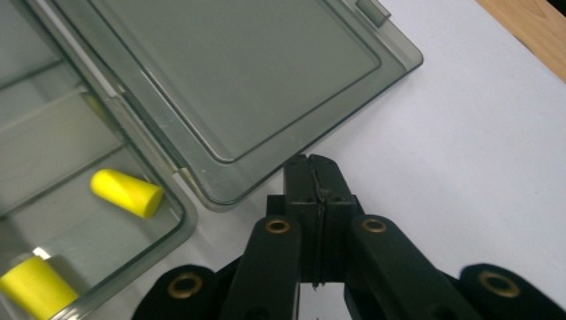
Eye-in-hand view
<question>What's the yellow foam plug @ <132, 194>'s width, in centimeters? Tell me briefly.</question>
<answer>Just about 1.1 centimeters.</answer>
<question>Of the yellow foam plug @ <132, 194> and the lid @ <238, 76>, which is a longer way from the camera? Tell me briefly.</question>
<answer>The lid is the farther one.</answer>
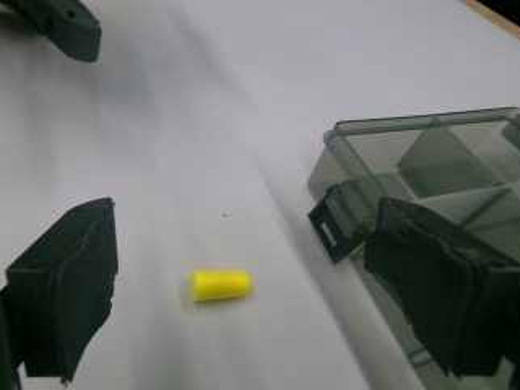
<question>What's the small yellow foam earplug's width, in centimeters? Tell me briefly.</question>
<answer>Just about 1.1 centimeters.</answer>
